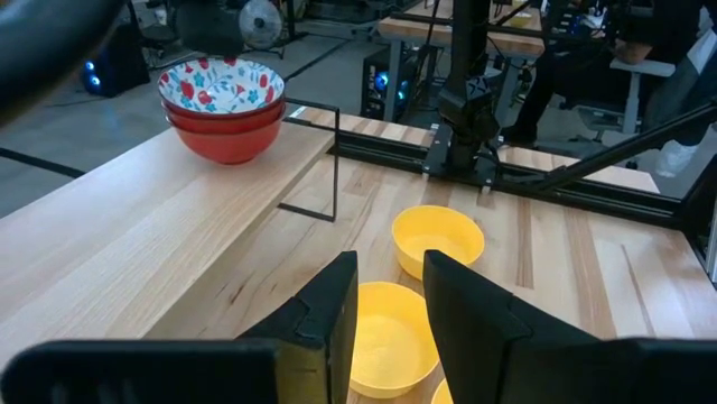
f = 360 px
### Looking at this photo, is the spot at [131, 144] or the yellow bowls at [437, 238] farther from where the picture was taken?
the spot at [131, 144]

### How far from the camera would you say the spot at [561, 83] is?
80.9 inches

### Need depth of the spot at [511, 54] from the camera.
63.5 inches

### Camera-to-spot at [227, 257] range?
11.7 inches

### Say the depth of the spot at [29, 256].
10.8 inches

